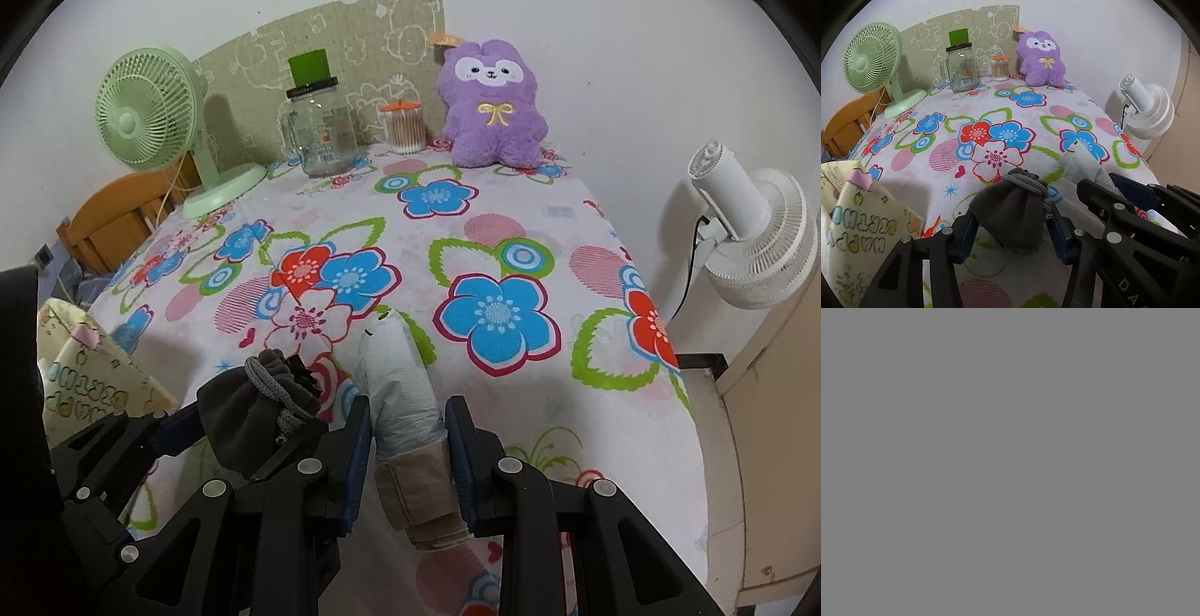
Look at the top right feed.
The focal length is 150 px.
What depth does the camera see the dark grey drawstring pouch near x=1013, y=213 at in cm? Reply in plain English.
Around 9.1 cm.

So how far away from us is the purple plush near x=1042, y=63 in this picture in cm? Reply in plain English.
I'd estimate 31.8 cm.

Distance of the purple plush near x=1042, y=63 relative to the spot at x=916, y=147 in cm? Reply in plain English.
Roughly 36.5 cm in a straight line.

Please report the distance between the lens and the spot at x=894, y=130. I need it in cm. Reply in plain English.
I'd estimate 26.0 cm.

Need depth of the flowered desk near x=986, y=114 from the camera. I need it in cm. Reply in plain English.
Close to 25.9 cm.

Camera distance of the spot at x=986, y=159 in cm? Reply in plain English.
About 18.4 cm.

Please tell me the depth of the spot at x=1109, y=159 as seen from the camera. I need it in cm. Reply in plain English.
Approximately 17.9 cm.

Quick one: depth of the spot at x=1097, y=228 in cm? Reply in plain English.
The camera is 11.4 cm from the spot at x=1097, y=228.

